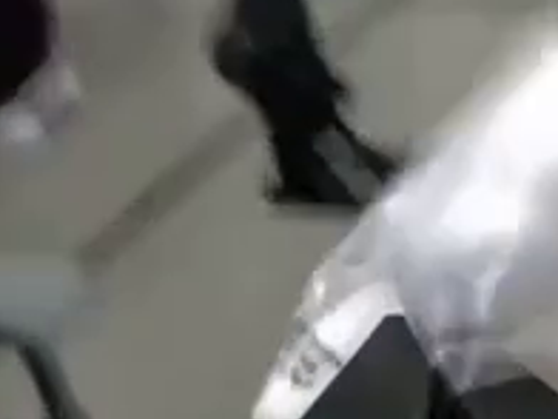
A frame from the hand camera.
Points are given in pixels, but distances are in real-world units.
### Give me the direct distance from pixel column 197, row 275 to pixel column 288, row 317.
1.0ft

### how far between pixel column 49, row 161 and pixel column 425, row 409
9.3ft

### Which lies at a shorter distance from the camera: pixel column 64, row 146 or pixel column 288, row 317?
Pixel column 288, row 317

